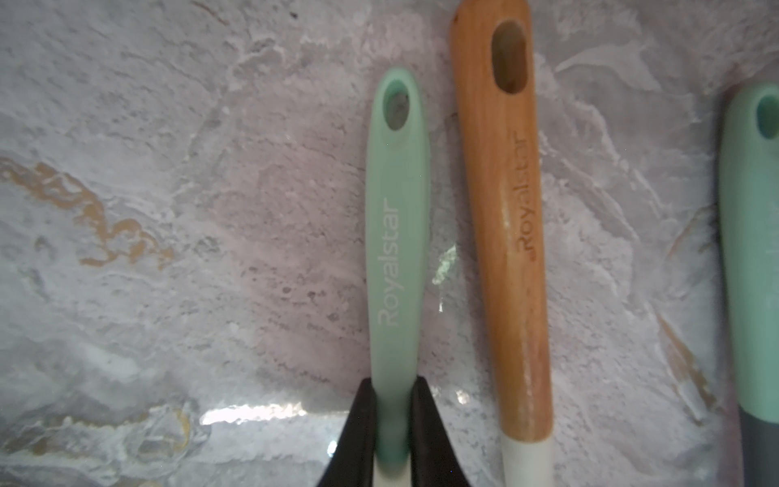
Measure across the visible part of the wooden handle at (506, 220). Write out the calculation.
Actual span ≈ 1.9 cm
Edges: (473, 223), (541, 217)
Apparent span = √((541 - 473)² + (223 - 217)²) = 68 px
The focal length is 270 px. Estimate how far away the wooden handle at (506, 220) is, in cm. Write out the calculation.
Depth = focal length · actual span / apparent span = 270 · 1.9 / 68 = 7.5 cm
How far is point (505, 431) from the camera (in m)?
0.09
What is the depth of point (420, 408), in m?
0.08
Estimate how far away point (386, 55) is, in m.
0.09
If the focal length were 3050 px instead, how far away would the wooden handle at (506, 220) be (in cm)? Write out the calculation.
Depth = focal length · actual span / apparent span = 3050 · 1.9 / 68 = 85.2 cm
